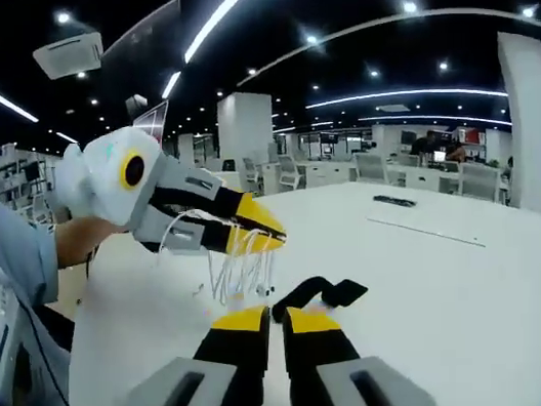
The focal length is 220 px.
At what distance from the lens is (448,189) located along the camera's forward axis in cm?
160.4

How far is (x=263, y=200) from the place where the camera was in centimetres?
74.9

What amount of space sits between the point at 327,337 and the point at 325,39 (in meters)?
3.501

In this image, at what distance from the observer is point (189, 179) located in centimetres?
18.8

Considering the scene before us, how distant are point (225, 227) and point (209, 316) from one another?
103 millimetres

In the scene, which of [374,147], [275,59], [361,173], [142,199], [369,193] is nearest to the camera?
[142,199]

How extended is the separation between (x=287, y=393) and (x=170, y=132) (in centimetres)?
642.1

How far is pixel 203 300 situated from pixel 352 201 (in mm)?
569

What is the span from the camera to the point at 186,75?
12.131ft

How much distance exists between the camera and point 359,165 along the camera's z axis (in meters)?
2.397

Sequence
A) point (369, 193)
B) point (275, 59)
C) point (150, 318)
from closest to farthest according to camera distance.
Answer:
1. point (150, 318)
2. point (369, 193)
3. point (275, 59)

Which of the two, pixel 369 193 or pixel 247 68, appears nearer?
pixel 369 193

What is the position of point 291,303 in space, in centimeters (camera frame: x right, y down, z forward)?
(2.1, 10.2, 20.0)

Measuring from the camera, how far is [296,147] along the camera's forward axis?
225.37 inches

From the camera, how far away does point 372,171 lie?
2.237m

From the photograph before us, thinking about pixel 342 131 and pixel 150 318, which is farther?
pixel 342 131

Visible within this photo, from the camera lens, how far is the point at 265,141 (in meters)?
4.983

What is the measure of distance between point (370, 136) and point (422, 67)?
113.30 inches

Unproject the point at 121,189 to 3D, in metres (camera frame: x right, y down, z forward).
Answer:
(-0.109, -0.012, 0.131)

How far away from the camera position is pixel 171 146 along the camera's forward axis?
18.076ft

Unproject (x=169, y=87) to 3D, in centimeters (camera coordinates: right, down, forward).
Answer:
(-213.5, -246.8, 373.6)

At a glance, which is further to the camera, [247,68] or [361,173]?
[247,68]

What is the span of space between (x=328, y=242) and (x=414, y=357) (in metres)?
0.256
